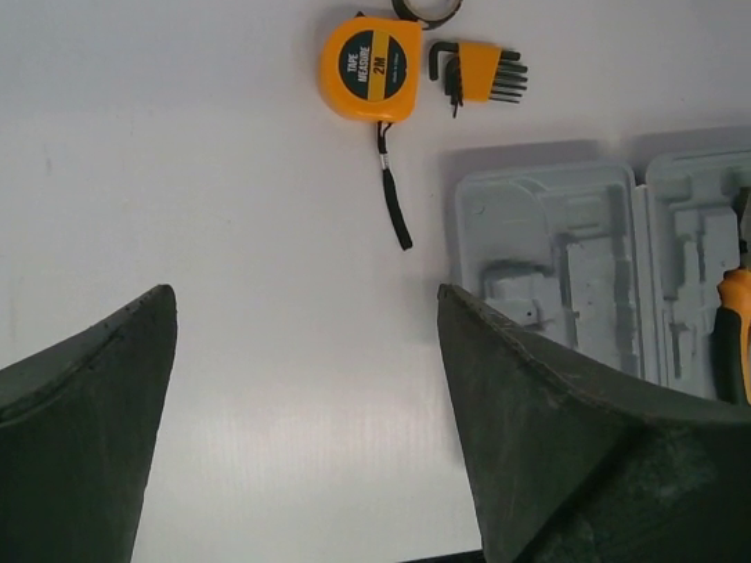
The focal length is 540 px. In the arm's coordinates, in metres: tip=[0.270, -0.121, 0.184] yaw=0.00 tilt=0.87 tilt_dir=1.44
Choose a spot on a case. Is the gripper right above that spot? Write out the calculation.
Case: pixel (606, 264)
Going straight down, the gripper lands at: (263, 259)
Error right in the picture ≈ 0.217 m
Error up in the picture ≈ -0.006 m
Picture right, in the arm's axes = (cos(yaw), sin(yaw)) = (cos(0.00), sin(0.00)) = (1.000, 0.000)
Picture up, in the arm's axes = (-sin(yaw), cos(yaw)) = (0.000, 1.000)
Move = error right * picture right + error up * picture up = 0.217 * (1.000, 0.000) + (-0.006) * (0.000, 1.000) = (0.217, -0.006) m
Goal = tip + move = (0.270, -0.121) + (0.217, -0.006) = (0.487, -0.127) m
Length of the move = sqrt(0.217^2 + (-0.006)^2) = 0.217 m
Lined up (within 0.02 m)? 0.217 >= 0.02, so no
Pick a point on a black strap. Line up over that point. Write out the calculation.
Black strap: pixel (390, 195)
Going straight down, the gripper lands at: (263, 259)
Error right in the picture ≈ 0.078 m
Error up in the picture ≈ 0.038 m
Picture right, in the arm's axes = (cos(yaw), sin(yaw)) = (cos(0.00), sin(0.00)) = (1.000, 0.000)
Picture up, in the arm's axes = (-sin(yaw), cos(yaw)) = (0.000, 1.000)
Move = error right * picture right + error up * picture up = 0.078 * (1.000, 0.000) + 0.038 * (0.000, 1.000) = (0.078, 0.038) m
Goal = tip + move = (0.270, -0.121) + (0.078, 0.038) = (0.348, -0.083) m
Length of the move = sqrt(0.078^2 + 0.038^2) = 0.087 m
Lined up before moving (within 0.02 m)? 0.087 >= 0.02, so no
